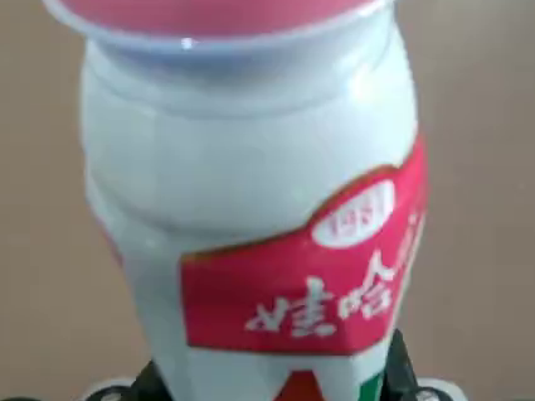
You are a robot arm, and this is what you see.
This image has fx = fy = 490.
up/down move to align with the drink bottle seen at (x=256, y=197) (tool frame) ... up: 2.4 inches
